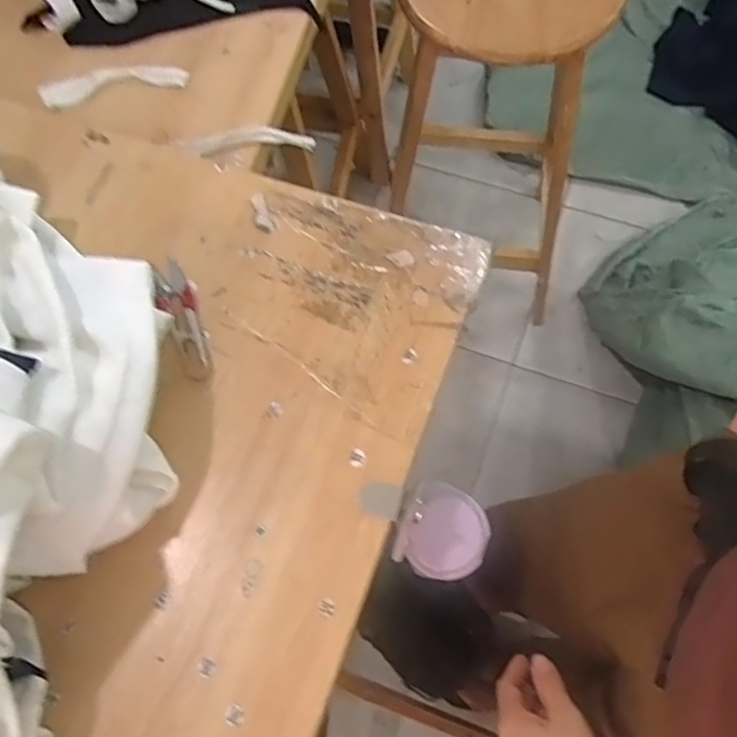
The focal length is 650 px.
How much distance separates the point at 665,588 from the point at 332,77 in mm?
1043

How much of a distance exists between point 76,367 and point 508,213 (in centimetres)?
117.7

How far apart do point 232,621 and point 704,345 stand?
855 mm

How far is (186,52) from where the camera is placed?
24.37 inches

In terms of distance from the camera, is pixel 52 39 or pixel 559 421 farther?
pixel 559 421

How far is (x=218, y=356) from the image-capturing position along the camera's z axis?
46.1 centimetres

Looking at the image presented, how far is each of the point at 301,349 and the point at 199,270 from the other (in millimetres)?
102

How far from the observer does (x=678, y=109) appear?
1466 mm

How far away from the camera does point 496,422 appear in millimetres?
1272

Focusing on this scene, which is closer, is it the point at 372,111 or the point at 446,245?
the point at 446,245

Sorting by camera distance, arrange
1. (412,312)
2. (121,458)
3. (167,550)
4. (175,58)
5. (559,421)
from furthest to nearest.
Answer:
(559,421) → (175,58) → (412,312) → (167,550) → (121,458)

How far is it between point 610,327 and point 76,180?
3.150 feet

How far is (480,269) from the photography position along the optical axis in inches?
18.33

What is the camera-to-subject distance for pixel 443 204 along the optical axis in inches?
56.31

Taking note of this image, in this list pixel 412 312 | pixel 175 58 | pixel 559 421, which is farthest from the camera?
pixel 559 421

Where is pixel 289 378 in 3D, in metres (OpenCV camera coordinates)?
(-0.055, 0.007, 0.450)

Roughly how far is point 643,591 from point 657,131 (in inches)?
52.53

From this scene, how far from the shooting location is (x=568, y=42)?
762mm

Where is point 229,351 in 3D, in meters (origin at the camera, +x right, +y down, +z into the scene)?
(-0.098, -0.012, 0.461)

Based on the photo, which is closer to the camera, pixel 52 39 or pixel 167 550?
pixel 167 550

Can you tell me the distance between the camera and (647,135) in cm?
145.8

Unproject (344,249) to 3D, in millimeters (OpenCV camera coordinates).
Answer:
(-18, -90, 490)

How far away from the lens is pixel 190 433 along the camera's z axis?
43.8 cm
